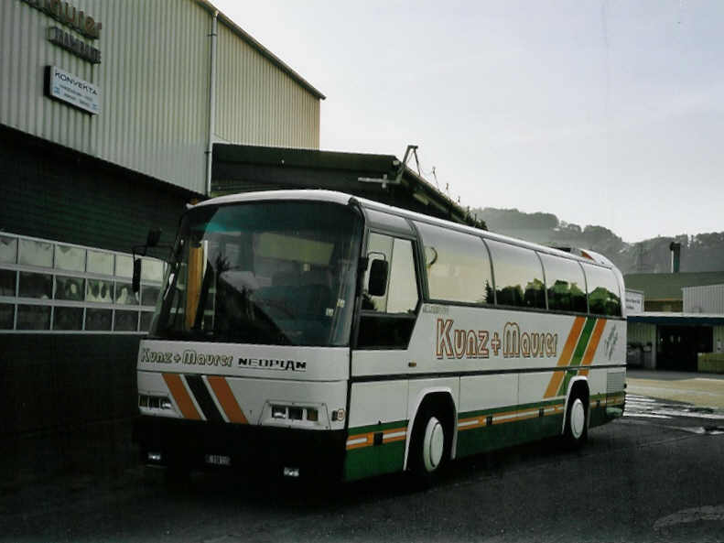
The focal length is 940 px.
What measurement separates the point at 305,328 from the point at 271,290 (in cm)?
50

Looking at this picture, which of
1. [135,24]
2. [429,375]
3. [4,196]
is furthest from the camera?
[135,24]

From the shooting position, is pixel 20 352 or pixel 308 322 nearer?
pixel 308 322

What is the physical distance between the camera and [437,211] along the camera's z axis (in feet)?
71.1

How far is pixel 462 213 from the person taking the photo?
22.6m

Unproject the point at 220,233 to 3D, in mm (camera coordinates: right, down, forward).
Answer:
(-1377, -364, 9131)

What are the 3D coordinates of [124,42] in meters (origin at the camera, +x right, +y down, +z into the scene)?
(-3.65, -3.51, 14.47)

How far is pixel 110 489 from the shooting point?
9.33 metres

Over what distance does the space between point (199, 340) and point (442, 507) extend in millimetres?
2750

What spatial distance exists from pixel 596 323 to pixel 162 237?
7507 mm

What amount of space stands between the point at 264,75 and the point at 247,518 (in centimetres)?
1401

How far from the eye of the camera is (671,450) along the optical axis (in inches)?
548

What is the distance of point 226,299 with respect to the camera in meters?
8.65

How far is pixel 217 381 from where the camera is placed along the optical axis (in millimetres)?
8450

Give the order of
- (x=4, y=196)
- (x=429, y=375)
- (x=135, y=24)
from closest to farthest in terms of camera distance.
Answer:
(x=429, y=375)
(x=4, y=196)
(x=135, y=24)

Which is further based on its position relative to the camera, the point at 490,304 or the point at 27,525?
the point at 490,304

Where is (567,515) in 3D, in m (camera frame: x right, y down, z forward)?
(1.86, 2.21, 8.50)

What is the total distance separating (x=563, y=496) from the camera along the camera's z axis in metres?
9.56

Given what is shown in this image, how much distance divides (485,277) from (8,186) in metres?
6.30

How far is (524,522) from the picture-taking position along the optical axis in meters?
8.16

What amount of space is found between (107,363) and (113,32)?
16.7 feet

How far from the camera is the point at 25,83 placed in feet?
39.9

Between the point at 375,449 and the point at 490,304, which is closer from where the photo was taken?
the point at 375,449
